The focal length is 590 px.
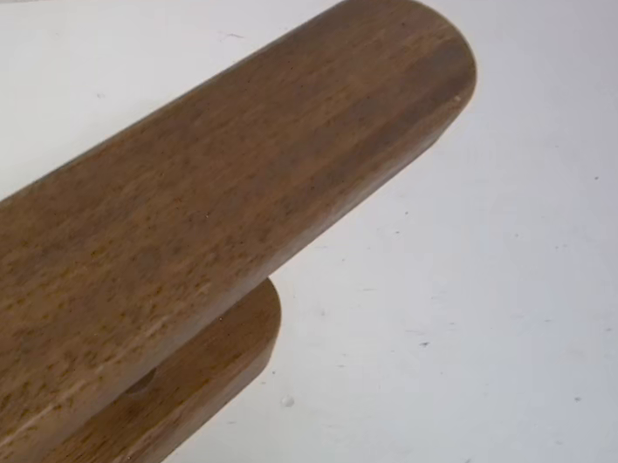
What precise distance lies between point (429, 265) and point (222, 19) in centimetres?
19.4

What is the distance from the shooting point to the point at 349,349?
22.7 centimetres

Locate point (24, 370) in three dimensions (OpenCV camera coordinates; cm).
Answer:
(-5.4, 2.5, 10.3)

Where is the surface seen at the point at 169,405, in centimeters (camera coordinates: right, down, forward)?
(-4.0, 4.9, 17.2)

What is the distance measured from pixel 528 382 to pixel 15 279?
7.24 inches

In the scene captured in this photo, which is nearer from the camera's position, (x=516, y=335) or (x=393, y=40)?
(x=393, y=40)

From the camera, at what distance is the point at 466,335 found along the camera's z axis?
0.245 metres

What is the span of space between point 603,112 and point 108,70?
24.3cm

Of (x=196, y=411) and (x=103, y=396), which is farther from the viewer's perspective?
(x=196, y=411)

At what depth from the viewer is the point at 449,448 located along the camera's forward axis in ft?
0.688

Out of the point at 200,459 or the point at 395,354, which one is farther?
the point at 395,354

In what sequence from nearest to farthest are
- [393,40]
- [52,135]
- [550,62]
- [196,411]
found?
1. [196,411]
2. [393,40]
3. [52,135]
4. [550,62]

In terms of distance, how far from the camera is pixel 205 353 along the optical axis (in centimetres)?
18.8

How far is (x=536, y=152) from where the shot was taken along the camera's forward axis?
0.331 m

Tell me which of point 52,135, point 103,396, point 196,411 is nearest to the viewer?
point 103,396

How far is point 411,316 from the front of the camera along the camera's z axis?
0.245 m

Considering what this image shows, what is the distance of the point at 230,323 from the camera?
0.647 ft

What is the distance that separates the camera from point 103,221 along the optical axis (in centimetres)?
13.0

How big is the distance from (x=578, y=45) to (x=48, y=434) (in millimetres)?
375

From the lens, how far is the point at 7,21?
335 mm

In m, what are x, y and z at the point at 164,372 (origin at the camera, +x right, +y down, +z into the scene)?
(-0.043, 0.041, 0.178)

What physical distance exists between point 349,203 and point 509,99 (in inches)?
8.15

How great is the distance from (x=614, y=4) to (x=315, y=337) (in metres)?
0.313
